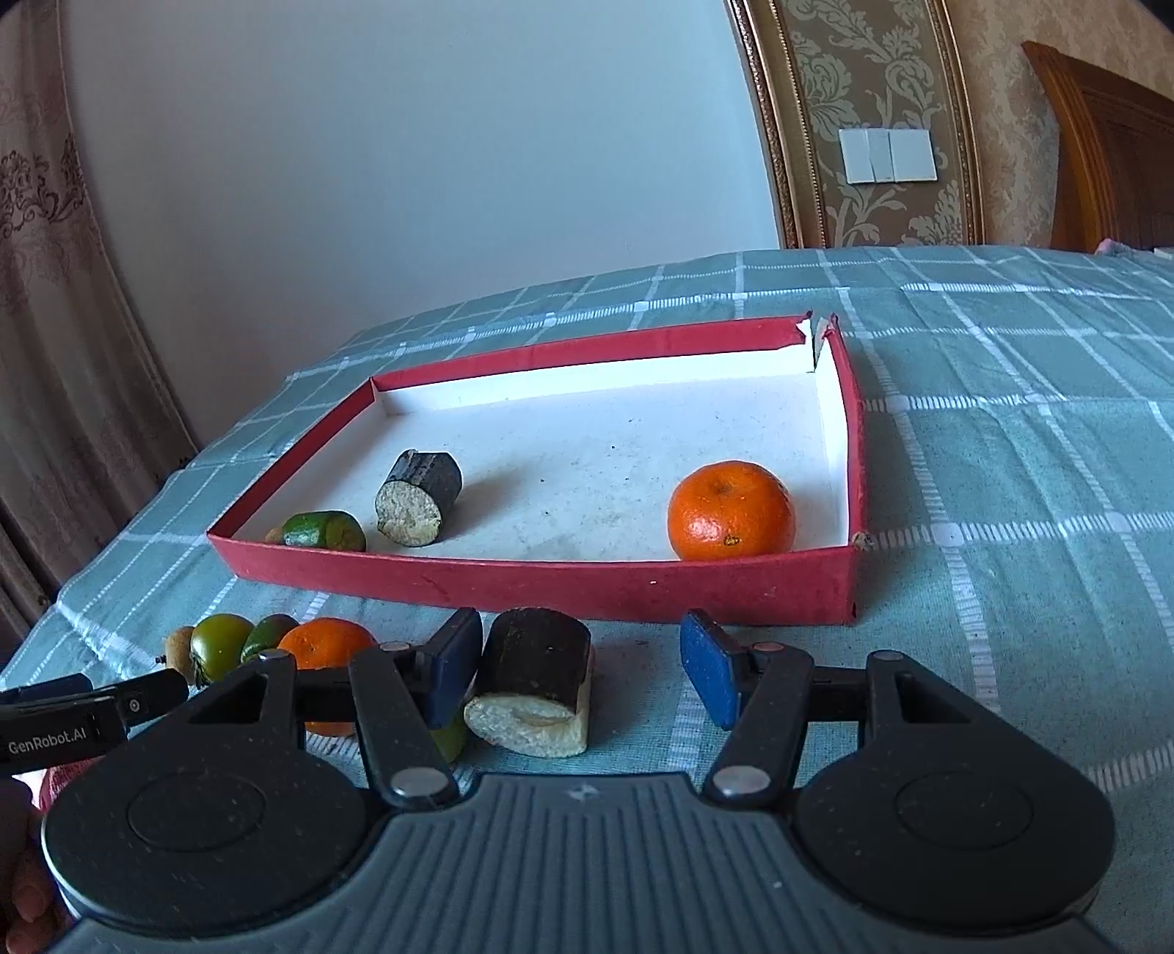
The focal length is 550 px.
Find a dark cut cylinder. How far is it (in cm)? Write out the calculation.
Location: (417, 494)
Opposite edges: (394, 541), (437, 453)
Apparent size = √((437 − 394)² + (541 − 453)²) = 98 px
Real size ≈ 4.7 cm
Depth = focal length × real size / apparent size = 550 × 4.7 / 98 = 26.4 cm
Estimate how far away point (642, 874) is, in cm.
4.3
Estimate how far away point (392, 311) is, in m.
0.893
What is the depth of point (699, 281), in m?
0.521
